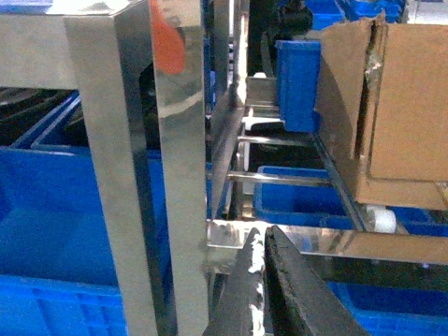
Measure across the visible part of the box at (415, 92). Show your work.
True size ≈ 18.9 cm
Edges: (415, 25), (415, 206)
Size in pixels = 206 − 25 = 181 px
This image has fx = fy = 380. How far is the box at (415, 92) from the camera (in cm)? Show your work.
Distance = focal length × true size / size in pixels = 380 × 18.9 / 181 = 39.7 cm
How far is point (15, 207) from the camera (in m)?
0.854
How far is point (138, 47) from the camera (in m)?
0.317
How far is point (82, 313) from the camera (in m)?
0.536
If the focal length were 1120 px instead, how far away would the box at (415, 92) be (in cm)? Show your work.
Distance = focal length × true size / size in pixels = 1120 × 18.9 / 181 = 117.0 cm
